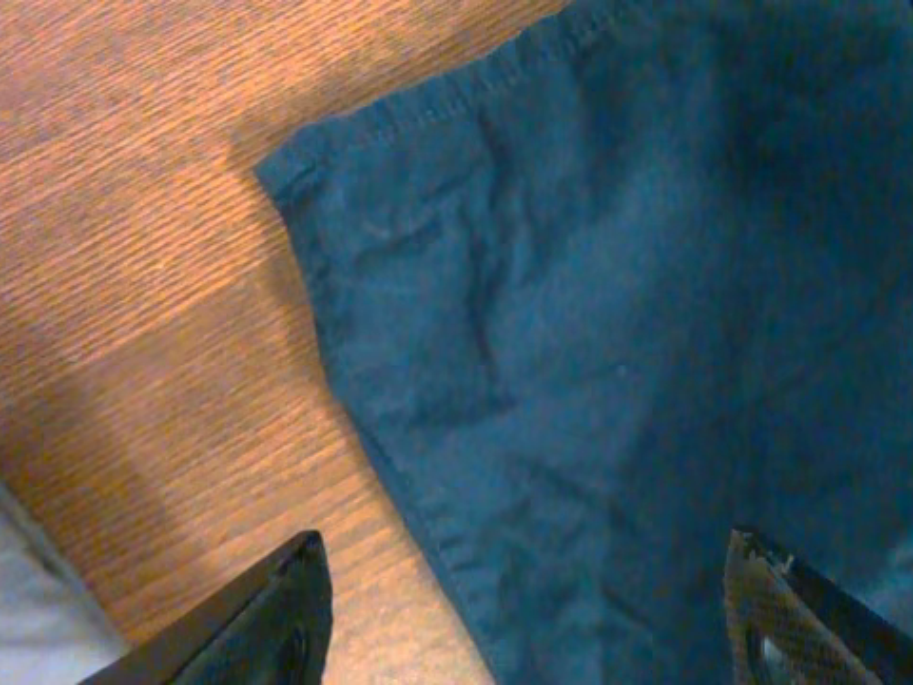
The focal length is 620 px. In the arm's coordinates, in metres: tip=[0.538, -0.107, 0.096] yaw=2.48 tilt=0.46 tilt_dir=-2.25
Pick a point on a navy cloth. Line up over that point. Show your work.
Navy cloth: pixel (702, 246)
Where the gripper would land: (526, 453)
Offset right in the picture ≈ 0.054 m
Offset up in the picture ≈ 0.065 m
Picture right, in the arm's axes = (cos(yaw), sin(yaw)) = (cos(2.48), sin(2.48)) = (-0.789, 0.614)
Picture up, in the arm's axes = (-sin(yaw), cos(yaw)) = (-0.614, -0.789)
Move = offset right × picture right + offset up × picture up = 0.054 × (-0.789, 0.614) + 0.065 × (-0.614, -0.789) = (-0.083, -0.018) m
Goal = tip + move = (0.538, -0.107) + (-0.083, -0.018) = (0.455, -0.125) m
Length of the move = √((-0.083)² + (-0.018)²) = 0.085 m
Lined up to begin with (within 0.02 m)? 0.085 ≥ 0.02, so no
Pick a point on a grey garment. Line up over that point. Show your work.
Grey garment: pixel (18, 628)
Where the gripper would land: (526, 453)
Offset right in the picture ≈ -0.134 m
Offset up in the picture ≈ -0.042 m
Picture right, in the arm's axes = (cos(yaw), sin(yaw)) = (cos(2.48), sin(2.48)) = (-0.789, 0.614)
Picture up, in the arm's axes = (-sin(yaw), cos(yaw)) = (-0.614, -0.789)
Move = offset right × picture right + offset up × picture up = -0.134 × (-0.789, 0.614) + (-0.042) × (-0.614, -0.789) = (0.132, -0.049) m
Goal = tip + move = (0.538, -0.107) + (0.132, -0.049) = (0.670, -0.156) m
Length of the move = √(0.132² + (-0.049)²) = 0.141 m
Lined up to begin with (within 0.02 m)? 0.141 ≥ 0.02, so no
